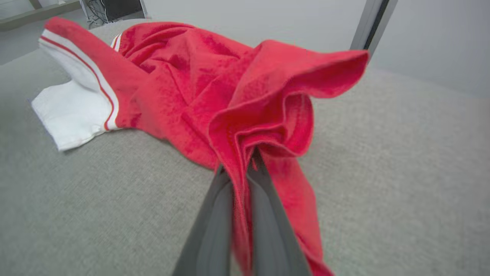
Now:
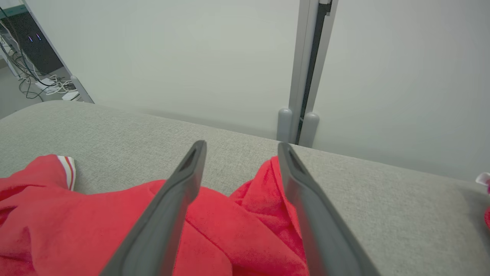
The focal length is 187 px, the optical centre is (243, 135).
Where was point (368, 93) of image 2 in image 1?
[424, 53]
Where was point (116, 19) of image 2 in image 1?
out of view
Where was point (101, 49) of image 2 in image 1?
out of view
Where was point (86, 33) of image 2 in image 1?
out of view
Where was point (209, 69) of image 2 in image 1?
[278, 17]
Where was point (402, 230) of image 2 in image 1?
[445, 102]
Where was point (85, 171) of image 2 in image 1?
hidden
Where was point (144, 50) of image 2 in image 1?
out of view
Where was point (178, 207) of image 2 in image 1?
on the gripper
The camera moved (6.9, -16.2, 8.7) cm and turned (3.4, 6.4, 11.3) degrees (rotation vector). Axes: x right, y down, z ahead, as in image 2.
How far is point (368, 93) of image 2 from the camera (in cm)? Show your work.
In image 1: (424, 53)
Lens distortion: too large to triangulate
Depth by eye ≈ 41.6 cm
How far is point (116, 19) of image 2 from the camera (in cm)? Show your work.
In image 1: out of view, so can't triangulate
Depth by eye ≈ 54.8 cm
